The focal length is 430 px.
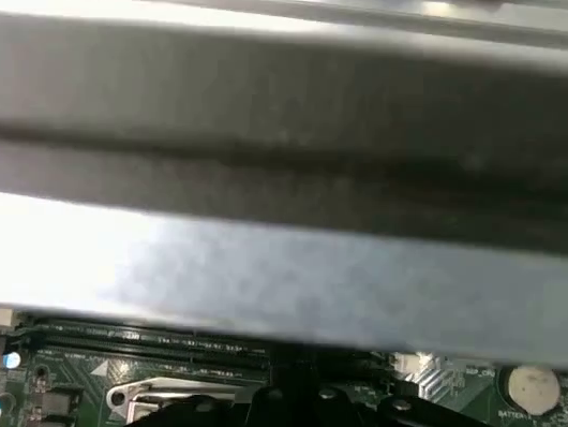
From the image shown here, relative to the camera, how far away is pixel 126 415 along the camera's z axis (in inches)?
6.35

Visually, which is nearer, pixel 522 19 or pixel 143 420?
pixel 143 420

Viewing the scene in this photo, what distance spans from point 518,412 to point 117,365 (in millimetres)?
160

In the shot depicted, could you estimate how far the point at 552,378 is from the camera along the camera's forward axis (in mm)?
169

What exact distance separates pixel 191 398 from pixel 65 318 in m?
0.07

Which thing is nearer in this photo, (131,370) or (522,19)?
(131,370)

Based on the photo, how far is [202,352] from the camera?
16.7 cm

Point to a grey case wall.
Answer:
(269, 155)

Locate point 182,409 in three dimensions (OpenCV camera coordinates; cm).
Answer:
(-3.1, 6.1, 13.1)

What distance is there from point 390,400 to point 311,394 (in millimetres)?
27

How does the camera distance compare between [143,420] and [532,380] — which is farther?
[532,380]

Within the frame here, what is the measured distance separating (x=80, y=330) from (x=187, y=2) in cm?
16.3

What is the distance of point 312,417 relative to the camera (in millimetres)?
137

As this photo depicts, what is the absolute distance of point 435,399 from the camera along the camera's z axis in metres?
0.17

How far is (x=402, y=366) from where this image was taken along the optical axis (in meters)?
0.15

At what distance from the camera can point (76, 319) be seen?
0.17m

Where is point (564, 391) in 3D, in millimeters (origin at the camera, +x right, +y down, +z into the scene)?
(112, 71, 174)

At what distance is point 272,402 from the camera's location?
5.54 inches
